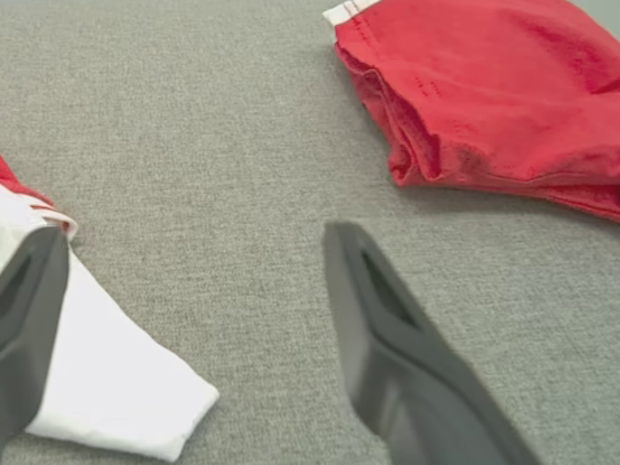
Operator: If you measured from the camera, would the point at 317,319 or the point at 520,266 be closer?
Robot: Going with the point at 317,319.
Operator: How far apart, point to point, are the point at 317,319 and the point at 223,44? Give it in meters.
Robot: ~0.207 metres
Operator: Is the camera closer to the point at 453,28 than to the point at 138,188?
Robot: No.
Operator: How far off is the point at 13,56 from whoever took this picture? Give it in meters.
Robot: Approximately 0.333 metres.
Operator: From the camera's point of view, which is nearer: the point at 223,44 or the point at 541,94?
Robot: Closer: the point at 541,94
